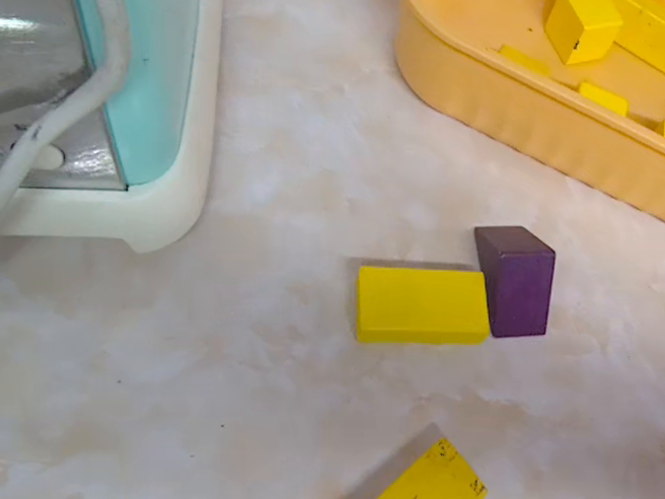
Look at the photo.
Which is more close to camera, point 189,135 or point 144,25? Point 144,25 is closer.
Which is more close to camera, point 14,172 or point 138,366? Point 14,172 is closer.
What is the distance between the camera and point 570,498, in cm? It's 28.9 cm away.
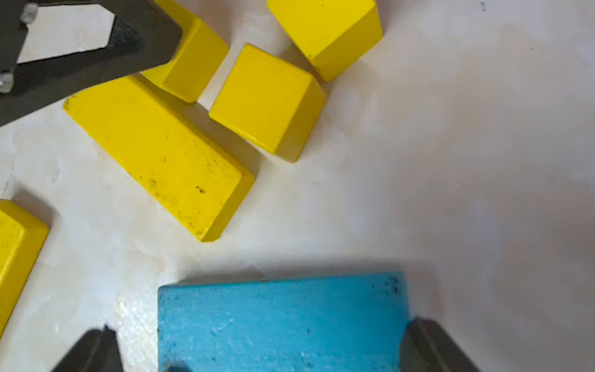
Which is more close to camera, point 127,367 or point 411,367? Point 411,367 is closer.
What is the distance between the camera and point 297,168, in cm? It's 19.3 cm away.
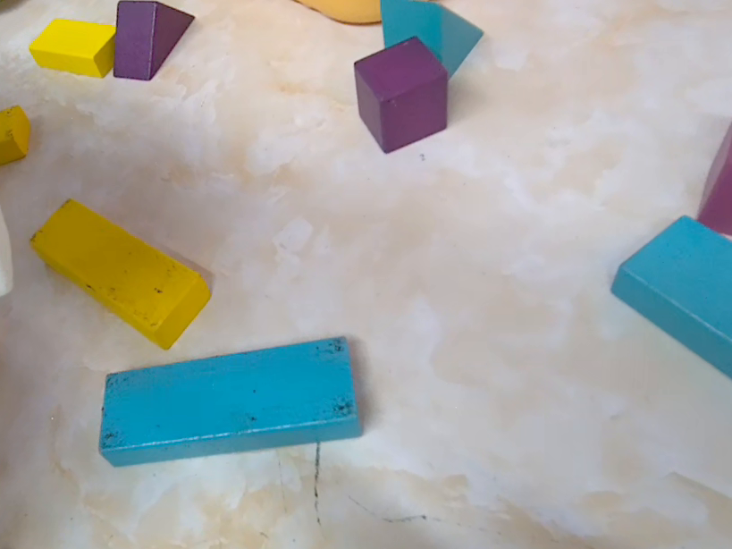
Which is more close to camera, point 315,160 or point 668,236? Point 668,236 is closer.
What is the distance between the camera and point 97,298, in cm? It's 23.7 cm away.
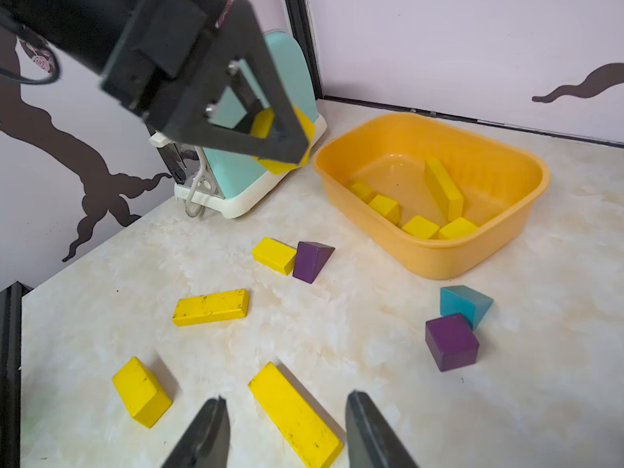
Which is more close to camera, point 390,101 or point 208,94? Point 208,94 is closer.
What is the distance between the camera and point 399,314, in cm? It's 31.4 cm away.
